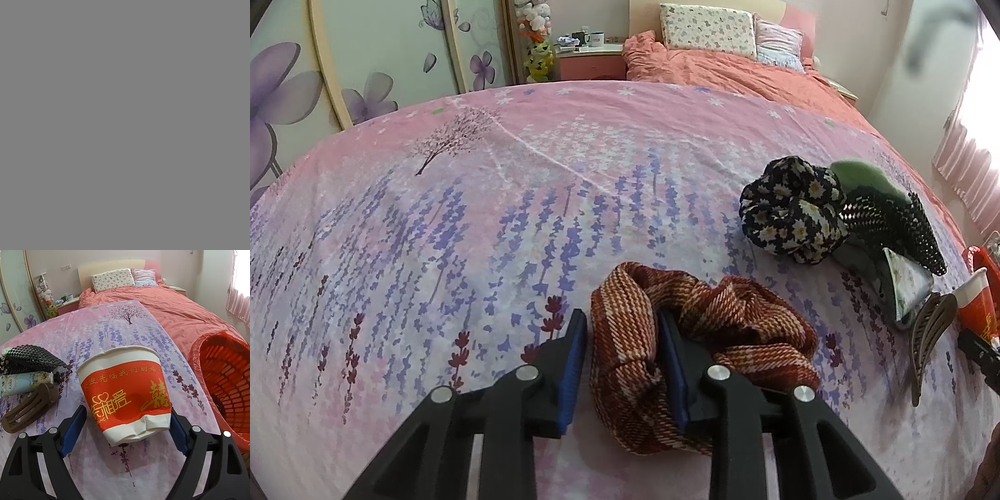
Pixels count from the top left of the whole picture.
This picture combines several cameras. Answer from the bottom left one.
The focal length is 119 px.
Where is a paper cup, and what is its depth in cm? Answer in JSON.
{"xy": [125, 395], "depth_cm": 9.0}
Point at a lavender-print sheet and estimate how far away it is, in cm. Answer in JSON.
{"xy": [106, 336], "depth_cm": 20.8}
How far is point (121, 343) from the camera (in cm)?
19.0
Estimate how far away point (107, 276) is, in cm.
135.9
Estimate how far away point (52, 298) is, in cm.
141.5
